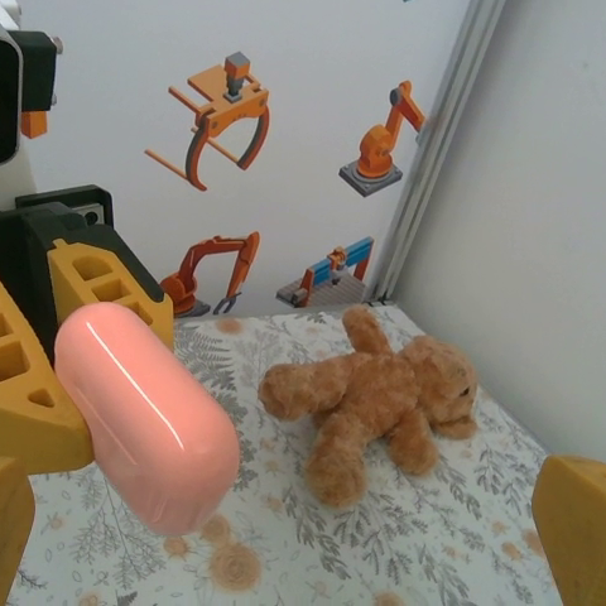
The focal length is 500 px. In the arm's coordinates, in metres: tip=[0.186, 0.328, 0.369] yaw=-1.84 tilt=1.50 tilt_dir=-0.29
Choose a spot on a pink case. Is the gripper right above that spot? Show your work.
Pink case: at (166, 438)
Where the gripper would land: below the image
Offset right in the image ≈ -0.024 m
Offset up in the image ≈ 0.013 m
Image right, in the arm's axes = (cos(yaw), sin(yaw)) = (cos(-1.84), sin(-1.84)) = (-0.266, -0.964)
Image up, in the arm's axes = (-sin(yaw), cos(yaw)) = (0.964, -0.266)
Move = offset right · image right + offset up · image up = -0.024 · (-0.266, -0.964) + 0.013 · (0.964, -0.266) = (0.019, 0.020) m
New position = tip + move = (0.186, 0.328) + (0.019, 0.020) = (0.205, 0.348) m
Length of the move = √(0.019² + 0.020²) = 0.028 m
Lined up (within 0.02 m)? 0.028 ≥ 0.02, so no
